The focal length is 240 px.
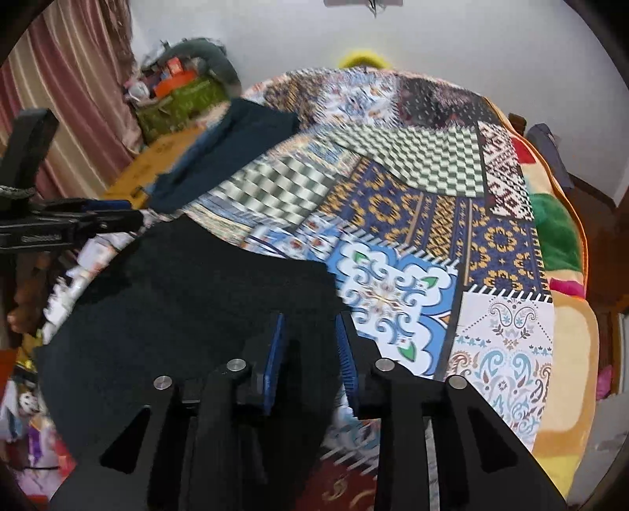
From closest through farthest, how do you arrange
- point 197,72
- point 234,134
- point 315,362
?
point 315,362, point 234,134, point 197,72

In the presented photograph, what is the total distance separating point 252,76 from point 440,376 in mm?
1802

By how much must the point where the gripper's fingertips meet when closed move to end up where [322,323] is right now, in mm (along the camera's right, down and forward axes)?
(9, 5, 27)

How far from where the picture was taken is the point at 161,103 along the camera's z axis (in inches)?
43.37

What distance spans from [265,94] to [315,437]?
0.751 m

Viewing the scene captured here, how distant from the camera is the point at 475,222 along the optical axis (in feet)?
0.793

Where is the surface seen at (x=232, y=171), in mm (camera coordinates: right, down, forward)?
(-138, -166, 416)

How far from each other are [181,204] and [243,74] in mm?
1478

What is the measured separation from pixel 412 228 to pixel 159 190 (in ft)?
1.552

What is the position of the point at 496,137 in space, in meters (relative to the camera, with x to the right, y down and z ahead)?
(0.347, -0.226, 0.301)

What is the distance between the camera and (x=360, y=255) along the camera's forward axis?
0.806 ft

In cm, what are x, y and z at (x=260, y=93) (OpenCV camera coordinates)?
(-13.9, -49.3, 58.4)

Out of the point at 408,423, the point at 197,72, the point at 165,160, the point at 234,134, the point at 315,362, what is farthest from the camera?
the point at 197,72

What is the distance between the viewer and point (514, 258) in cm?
18.9

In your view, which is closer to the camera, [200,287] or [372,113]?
[200,287]

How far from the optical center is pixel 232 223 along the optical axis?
267 mm

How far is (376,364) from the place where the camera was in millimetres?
73

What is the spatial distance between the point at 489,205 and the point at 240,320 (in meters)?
0.318

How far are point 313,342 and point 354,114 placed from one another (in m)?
0.529

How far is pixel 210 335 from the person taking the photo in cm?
14.5

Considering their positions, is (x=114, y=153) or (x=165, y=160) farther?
(x=114, y=153)

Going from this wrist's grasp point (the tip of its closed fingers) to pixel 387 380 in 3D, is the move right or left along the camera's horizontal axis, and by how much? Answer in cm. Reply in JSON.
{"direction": "right", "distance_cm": 2.4}

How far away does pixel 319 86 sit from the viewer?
0.543 m

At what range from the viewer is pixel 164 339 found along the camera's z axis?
0.439 ft

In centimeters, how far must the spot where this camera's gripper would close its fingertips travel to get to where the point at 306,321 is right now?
2.8

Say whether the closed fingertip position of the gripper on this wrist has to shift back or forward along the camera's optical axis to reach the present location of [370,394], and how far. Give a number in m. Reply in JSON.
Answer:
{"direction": "back", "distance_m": 0.063}

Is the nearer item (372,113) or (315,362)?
(315,362)
